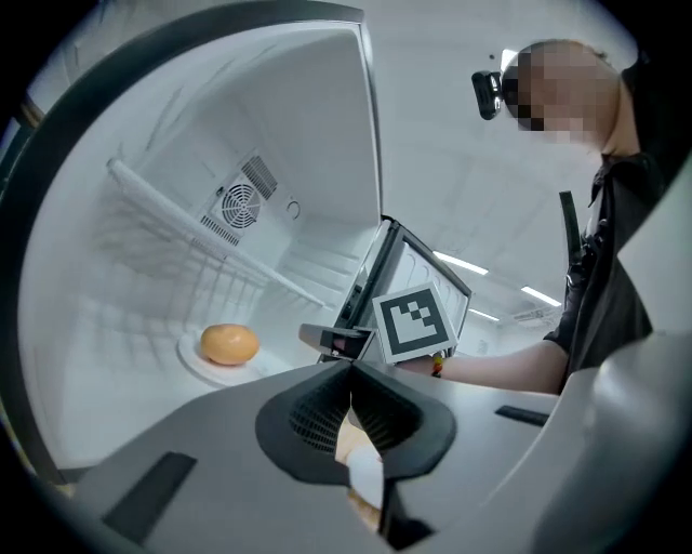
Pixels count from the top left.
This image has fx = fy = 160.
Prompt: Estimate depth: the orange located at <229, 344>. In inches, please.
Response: 7.9in

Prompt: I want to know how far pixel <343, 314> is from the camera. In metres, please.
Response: 0.349m

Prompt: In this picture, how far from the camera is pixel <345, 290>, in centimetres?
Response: 35.5cm

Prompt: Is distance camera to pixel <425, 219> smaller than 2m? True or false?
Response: false

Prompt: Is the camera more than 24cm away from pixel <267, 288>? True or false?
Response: true

